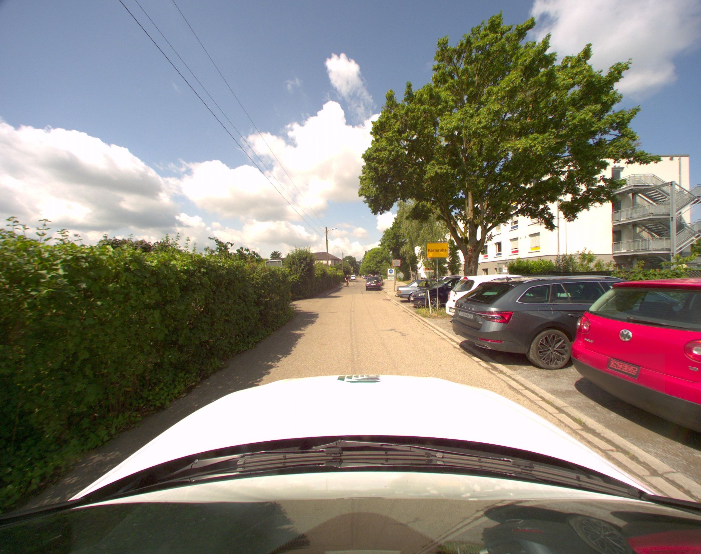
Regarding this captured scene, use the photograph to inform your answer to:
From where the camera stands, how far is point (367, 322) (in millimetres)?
8936

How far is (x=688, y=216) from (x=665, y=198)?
4.07m

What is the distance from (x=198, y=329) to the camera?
4.11 metres

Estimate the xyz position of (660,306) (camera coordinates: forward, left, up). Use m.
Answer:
(2.86, -3.32, -0.33)

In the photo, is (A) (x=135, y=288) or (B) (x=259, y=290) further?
(B) (x=259, y=290)

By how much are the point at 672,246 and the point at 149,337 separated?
3319 cm

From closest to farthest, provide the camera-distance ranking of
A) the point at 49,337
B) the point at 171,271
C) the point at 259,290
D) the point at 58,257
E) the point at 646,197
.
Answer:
the point at 49,337 < the point at 58,257 < the point at 171,271 < the point at 259,290 < the point at 646,197

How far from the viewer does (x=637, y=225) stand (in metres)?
23.6

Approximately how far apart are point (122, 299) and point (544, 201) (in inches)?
504

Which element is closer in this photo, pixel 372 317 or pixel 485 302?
pixel 485 302

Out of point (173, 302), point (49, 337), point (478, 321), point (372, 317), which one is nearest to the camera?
point (49, 337)

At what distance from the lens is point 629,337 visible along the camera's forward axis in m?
2.57

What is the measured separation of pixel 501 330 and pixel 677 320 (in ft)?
6.55

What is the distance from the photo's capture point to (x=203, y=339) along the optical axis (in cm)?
410

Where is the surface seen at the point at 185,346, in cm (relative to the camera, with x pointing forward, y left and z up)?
(401, 260, -108)

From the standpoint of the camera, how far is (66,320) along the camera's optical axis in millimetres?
2307

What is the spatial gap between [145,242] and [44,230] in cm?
1916

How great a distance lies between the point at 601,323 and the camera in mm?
2885

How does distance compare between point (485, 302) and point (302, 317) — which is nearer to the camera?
point (485, 302)

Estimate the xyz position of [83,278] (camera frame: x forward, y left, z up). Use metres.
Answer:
(2.50, 2.60, -0.03)

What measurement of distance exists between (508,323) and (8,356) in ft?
18.4

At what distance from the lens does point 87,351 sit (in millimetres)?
2438

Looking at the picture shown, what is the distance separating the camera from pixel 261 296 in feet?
23.2
